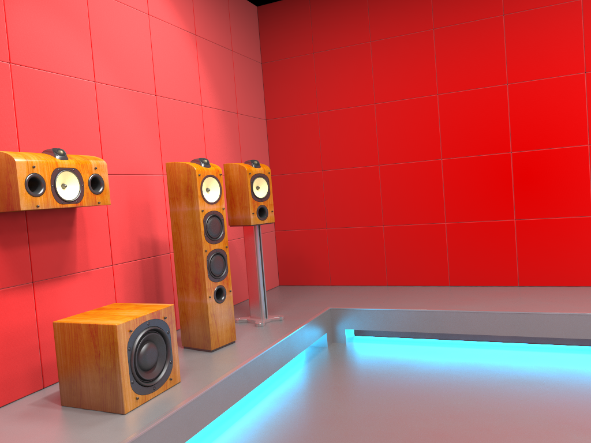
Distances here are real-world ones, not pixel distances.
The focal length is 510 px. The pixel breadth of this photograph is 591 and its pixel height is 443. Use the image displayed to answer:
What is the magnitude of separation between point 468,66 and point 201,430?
3126 millimetres

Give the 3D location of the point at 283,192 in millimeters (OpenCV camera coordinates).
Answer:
(-105, -255, 4562)

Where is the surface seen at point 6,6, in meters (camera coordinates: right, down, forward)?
(-1.30, -0.97, 2.30)

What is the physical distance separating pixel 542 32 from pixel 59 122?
10.6ft

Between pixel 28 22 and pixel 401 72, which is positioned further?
pixel 401 72

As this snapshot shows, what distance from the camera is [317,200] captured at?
4.43 m

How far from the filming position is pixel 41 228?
7.91ft

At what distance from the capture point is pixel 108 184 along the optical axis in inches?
98.5

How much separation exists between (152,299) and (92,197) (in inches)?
35.5

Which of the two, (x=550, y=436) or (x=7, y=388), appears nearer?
(x=550, y=436)

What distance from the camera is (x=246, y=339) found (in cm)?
296

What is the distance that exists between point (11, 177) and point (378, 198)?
2820 mm

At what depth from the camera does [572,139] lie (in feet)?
11.8

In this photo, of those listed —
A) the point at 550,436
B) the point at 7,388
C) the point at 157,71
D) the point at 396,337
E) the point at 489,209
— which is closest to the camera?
the point at 550,436

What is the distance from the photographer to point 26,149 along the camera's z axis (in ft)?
7.74

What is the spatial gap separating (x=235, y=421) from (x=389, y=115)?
268cm

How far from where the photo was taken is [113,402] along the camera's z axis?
2026mm

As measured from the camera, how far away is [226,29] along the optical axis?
403 cm

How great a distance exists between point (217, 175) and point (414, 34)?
2.15 m

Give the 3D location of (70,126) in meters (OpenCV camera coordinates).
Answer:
(-1.14, -0.48, 2.60)

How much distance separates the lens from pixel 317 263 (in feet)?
14.7

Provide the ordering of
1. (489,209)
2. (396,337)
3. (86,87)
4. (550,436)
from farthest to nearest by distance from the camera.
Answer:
(489,209), (396,337), (86,87), (550,436)

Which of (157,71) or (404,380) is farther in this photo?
(157,71)
